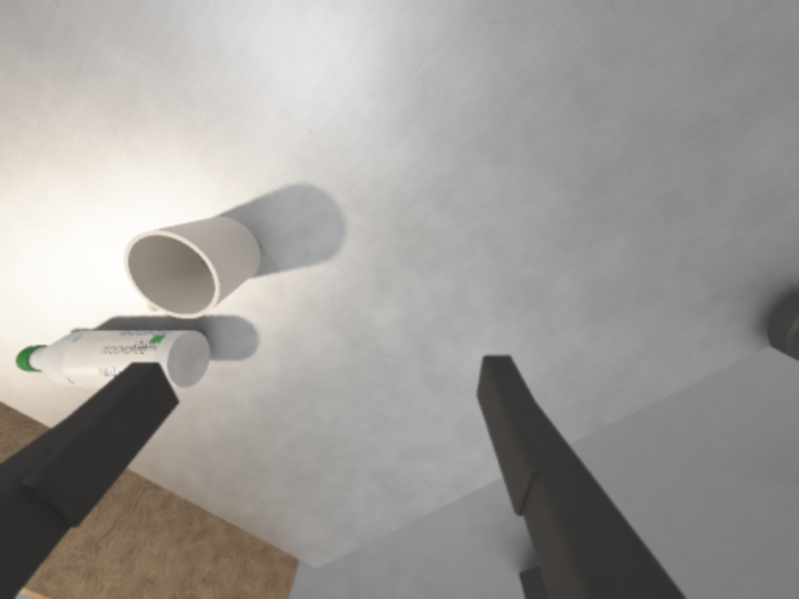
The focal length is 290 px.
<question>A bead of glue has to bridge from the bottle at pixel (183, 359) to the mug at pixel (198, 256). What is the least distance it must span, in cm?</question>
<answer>4.2</answer>
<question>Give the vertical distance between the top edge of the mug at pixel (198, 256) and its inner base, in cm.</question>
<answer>7.4</answer>
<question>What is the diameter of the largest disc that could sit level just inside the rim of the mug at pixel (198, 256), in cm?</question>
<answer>6.8</answer>
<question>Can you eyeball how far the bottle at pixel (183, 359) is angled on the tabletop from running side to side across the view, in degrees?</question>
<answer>2</answer>
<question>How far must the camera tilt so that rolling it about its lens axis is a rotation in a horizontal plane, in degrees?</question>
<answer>25</answer>
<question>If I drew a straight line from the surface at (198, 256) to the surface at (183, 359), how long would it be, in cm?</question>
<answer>11.3</answer>
